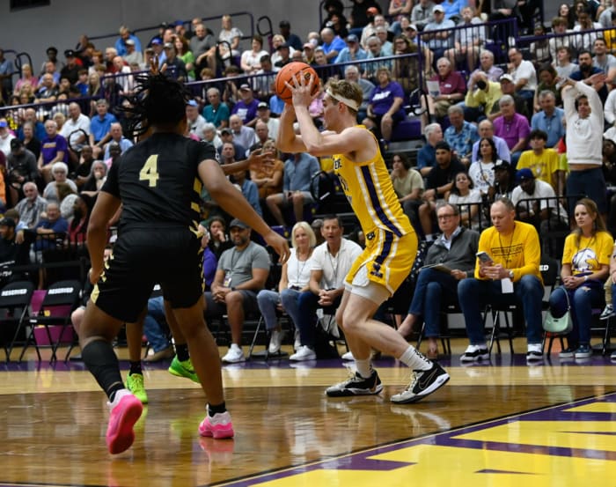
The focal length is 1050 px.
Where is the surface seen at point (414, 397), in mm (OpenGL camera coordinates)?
(653, -940, -6398)

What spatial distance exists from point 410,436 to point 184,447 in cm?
108

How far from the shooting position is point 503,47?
54.1 feet

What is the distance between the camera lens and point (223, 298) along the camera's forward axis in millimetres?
11297

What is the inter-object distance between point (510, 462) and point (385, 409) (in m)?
1.95

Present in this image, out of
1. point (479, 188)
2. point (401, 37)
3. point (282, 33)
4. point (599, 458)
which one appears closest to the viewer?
point (599, 458)

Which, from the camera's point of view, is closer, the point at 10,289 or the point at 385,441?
the point at 385,441

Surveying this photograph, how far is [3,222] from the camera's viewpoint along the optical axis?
47.5 feet

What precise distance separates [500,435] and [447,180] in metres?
8.30

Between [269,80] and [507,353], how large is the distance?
921 cm

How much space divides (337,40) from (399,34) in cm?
170

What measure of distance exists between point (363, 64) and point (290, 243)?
16.4 feet

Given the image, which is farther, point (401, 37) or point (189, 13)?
point (189, 13)

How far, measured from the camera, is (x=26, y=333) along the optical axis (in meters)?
14.7

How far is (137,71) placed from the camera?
20.5m

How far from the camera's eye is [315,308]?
10.7 m

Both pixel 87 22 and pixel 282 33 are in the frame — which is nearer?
pixel 282 33

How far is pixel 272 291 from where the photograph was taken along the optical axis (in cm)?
1116

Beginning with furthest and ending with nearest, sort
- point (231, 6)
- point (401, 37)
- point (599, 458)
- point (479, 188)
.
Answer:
point (231, 6) → point (401, 37) → point (479, 188) → point (599, 458)

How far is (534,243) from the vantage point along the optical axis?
9.49 metres

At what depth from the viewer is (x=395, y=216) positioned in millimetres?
6492

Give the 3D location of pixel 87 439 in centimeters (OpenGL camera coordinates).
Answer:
(-115, -102, -545)

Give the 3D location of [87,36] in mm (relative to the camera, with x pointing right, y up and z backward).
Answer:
(-5339, 5009, -25391)
